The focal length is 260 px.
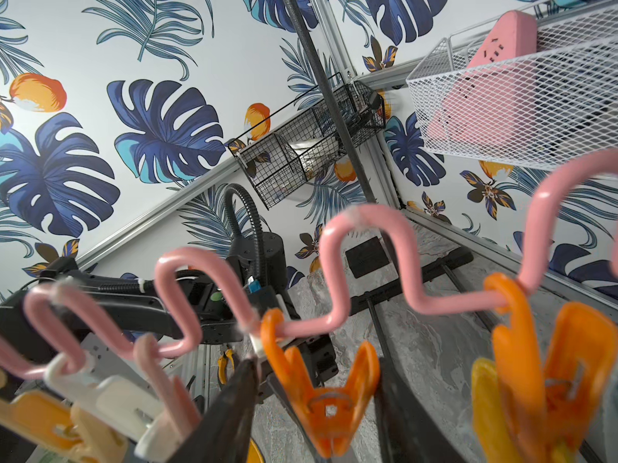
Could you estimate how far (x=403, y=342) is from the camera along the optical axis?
51.3cm

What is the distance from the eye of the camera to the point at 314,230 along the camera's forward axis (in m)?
0.853

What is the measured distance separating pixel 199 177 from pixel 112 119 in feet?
0.672

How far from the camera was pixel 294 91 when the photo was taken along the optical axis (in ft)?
2.241

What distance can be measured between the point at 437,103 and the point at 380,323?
40.5 centimetres

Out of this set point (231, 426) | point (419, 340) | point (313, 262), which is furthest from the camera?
point (313, 262)

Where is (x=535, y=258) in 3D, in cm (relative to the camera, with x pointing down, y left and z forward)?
(0.6, -5.7, 6.4)

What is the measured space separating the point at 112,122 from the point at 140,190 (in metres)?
0.149

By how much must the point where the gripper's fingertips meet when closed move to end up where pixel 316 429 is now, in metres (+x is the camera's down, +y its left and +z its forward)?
(0.020, 0.000, 0.002)

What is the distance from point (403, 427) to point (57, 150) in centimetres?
78.8

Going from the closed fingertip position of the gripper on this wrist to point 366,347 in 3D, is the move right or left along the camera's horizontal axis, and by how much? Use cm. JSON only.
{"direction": "right", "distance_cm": 1.8}

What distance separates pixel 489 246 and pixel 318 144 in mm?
457

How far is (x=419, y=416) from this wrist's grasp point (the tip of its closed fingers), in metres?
0.038

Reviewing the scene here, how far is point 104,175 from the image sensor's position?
2.016ft

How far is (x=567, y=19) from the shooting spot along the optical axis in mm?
251

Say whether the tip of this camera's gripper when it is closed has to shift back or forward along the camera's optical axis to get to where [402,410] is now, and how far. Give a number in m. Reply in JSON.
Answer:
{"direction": "back", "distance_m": 0.024}

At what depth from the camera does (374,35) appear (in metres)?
0.547

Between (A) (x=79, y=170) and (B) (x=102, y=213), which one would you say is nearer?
(A) (x=79, y=170)

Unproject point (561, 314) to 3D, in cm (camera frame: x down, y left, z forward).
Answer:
(2.5, -8.2, 8.2)

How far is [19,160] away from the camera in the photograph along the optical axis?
559mm

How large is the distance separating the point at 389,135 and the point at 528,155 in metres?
0.504

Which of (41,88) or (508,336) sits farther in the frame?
(41,88)

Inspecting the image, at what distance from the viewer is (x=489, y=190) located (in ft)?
1.718

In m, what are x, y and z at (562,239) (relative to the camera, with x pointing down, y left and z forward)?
(0.013, -0.441, 0.436)

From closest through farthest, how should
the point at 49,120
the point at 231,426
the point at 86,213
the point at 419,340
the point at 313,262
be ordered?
the point at 231,426
the point at 419,340
the point at 49,120
the point at 86,213
the point at 313,262

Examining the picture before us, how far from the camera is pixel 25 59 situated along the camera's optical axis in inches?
20.11

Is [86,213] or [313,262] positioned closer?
[86,213]
